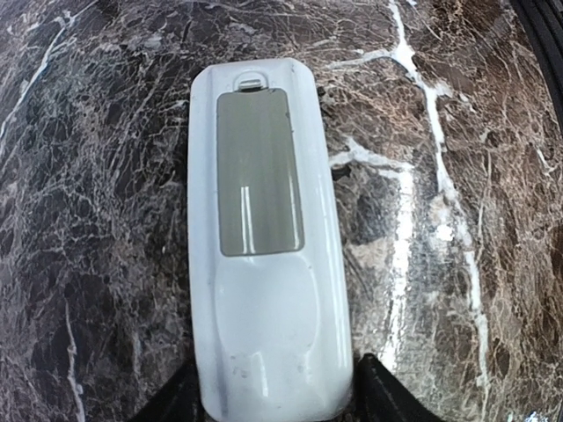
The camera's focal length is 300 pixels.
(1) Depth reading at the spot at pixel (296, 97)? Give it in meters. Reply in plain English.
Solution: The z-distance from the camera to the spot at pixel (296, 97) is 0.099 m.
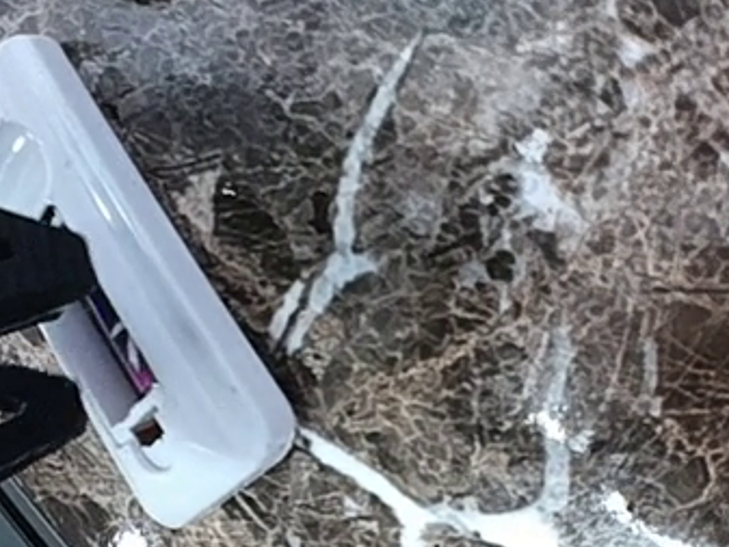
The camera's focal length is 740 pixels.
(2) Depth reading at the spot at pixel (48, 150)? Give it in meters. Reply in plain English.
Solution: The z-distance from the camera to the spot at pixel (48, 150) is 0.174 m.
